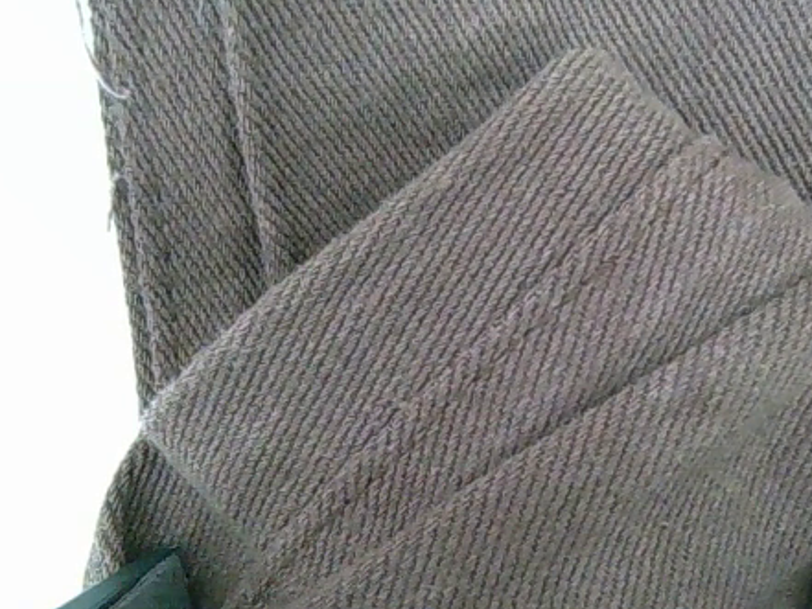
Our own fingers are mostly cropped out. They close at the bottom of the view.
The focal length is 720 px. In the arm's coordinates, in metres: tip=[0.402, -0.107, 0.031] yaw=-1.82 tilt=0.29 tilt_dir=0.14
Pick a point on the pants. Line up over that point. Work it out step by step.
Pants: pixel (545, 446)
Where the gripper would land: (499, 590)
Gap right in the picture ≈ 0.006 m
Gap up in the picture ≈ 0.021 m
Picture right, in the arm's axes = (cos(yaw), sin(yaw)) = (cos(-1.82), sin(-1.82)) = (-0.247, -0.969)
Picture up, in the arm's axes = (-sin(yaw), cos(yaw)) = (0.969, -0.247)
Move = gap right × picture right + gap up × picture up = 0.006 × (-0.247, -0.969) + 0.021 × (0.969, -0.247) = (0.019, -0.011) m
New position = tip + move = (0.402, -0.107) + (0.019, -0.011) = (0.421, -0.118) m
Length of the move = √(0.019² + (-0.011)²) = 0.022 m
Lined up already (within 0.02 m)? 0.022 ≥ 0.02, so no
